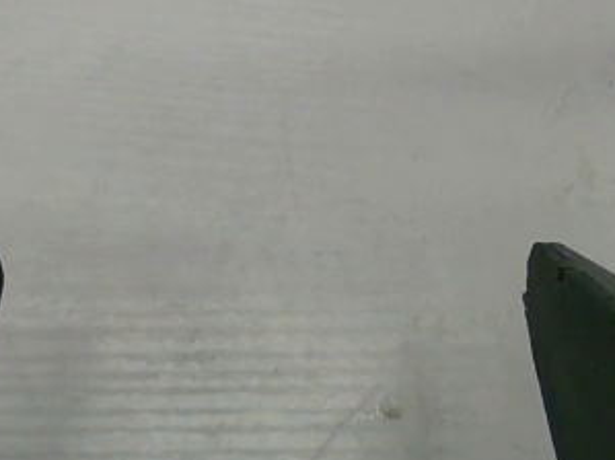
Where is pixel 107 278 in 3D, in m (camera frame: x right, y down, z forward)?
(-0.045, 0.011, 0.201)

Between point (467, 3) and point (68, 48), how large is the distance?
103 mm

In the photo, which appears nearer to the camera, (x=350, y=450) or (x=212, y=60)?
(x=350, y=450)

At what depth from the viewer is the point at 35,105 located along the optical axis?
0.211 metres

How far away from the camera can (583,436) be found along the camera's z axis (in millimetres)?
122

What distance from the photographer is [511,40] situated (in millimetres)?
229

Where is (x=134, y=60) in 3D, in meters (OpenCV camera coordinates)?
(-0.043, -0.042, 0.217)

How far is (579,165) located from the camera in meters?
0.222

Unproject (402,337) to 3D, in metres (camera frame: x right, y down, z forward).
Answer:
(0.021, 0.024, 0.205)

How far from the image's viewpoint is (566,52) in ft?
0.756

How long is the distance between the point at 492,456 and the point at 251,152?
0.088 metres

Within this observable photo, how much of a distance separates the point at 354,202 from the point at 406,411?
1.94 inches

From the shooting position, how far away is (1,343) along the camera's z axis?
7.67 inches

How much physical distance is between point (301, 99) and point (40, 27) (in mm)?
67

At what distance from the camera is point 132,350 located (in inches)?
7.78

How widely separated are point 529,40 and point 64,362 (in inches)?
5.51

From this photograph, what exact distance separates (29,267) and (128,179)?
1.18 inches

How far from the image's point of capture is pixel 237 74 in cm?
21.8

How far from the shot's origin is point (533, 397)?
20.4 centimetres
